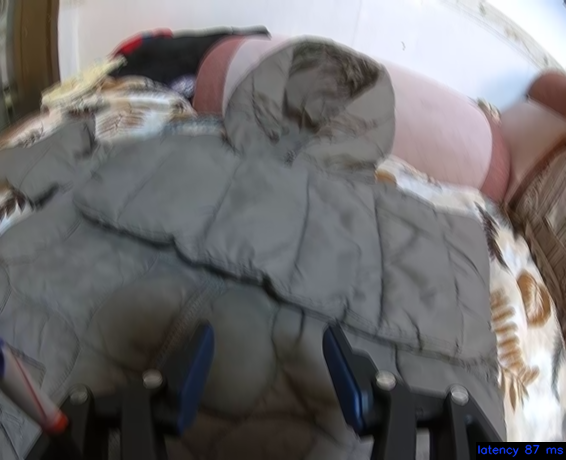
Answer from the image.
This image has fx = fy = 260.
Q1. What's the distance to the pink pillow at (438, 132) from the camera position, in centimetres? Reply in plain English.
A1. Roughly 46.8 cm.

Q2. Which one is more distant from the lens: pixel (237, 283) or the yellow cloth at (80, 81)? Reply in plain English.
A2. The yellow cloth at (80, 81), it's more distant.

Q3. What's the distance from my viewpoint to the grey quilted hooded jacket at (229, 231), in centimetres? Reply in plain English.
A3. Estimated at 18.6 cm.

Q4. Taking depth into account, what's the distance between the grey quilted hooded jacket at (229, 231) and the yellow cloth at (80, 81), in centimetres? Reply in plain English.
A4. 85.2 cm or so.

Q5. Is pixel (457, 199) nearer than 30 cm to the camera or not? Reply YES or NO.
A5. NO

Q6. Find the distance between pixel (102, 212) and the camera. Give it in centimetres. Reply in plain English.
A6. 17.9 cm or so.

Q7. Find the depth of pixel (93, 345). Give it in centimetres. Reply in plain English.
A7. Around 11.7 cm.

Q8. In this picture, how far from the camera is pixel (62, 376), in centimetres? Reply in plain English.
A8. Maybe 9.4 cm.

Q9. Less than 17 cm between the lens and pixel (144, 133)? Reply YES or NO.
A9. NO

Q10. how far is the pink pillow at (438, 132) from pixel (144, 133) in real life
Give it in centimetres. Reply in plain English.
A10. Around 58.2 cm, point to point.

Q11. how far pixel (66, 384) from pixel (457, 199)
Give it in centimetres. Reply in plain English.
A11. Somewhere around 61.9 cm.

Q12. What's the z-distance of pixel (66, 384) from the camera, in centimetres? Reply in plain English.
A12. Around 9.2 cm.

